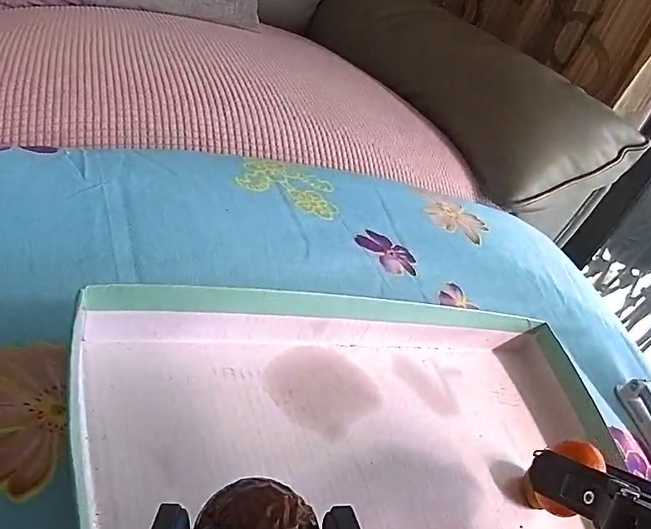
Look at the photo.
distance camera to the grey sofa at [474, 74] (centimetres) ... 68.6
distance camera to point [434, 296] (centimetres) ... 34.3
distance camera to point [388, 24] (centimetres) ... 81.5
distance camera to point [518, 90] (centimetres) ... 64.9
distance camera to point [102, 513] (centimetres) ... 14.2
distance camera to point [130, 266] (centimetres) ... 24.3
